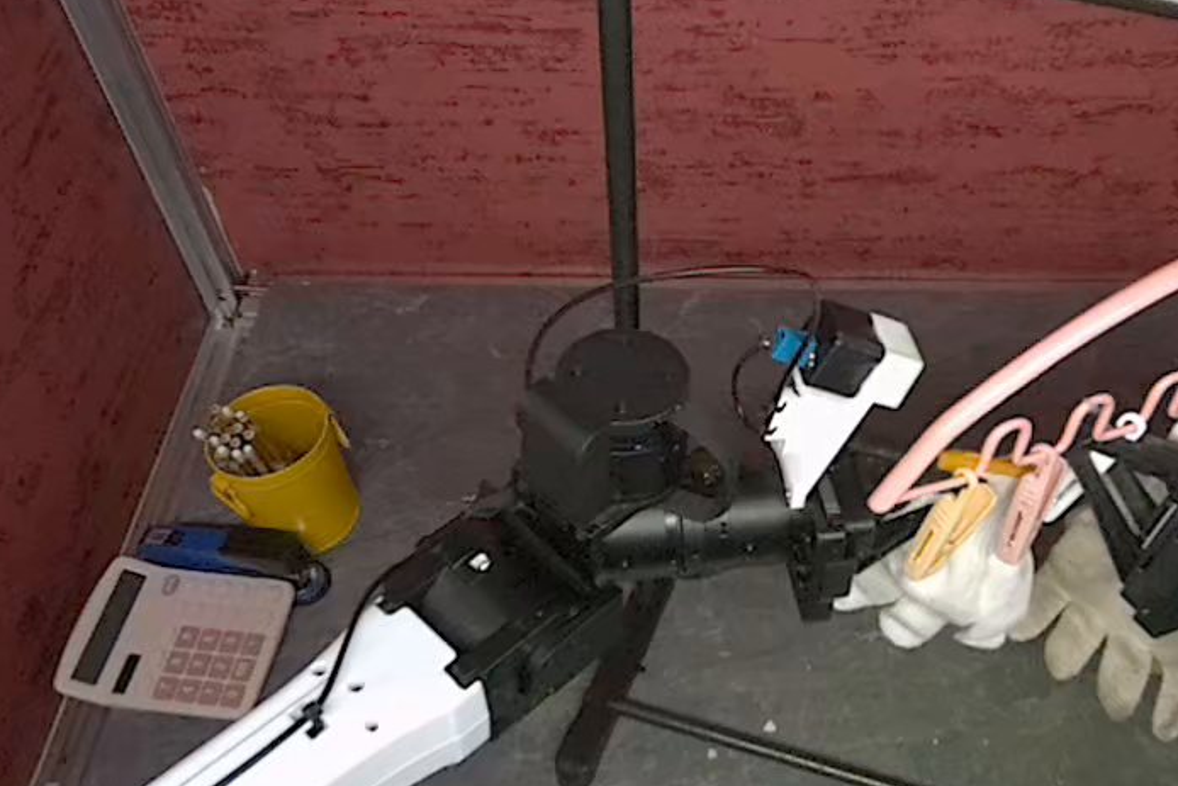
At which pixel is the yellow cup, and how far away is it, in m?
(282, 460), 0.946 m
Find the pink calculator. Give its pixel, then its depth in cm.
(197, 625), 96.3 cm
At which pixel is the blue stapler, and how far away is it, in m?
(270, 555), 0.975 m
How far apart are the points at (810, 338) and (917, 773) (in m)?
0.507
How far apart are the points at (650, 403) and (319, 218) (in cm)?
82.4
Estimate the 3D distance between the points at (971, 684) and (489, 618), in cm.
55.0
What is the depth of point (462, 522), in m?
0.558
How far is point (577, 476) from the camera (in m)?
0.497
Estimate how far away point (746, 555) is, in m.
0.574
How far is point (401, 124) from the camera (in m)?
1.117
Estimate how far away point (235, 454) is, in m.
0.884
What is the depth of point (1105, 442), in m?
0.586
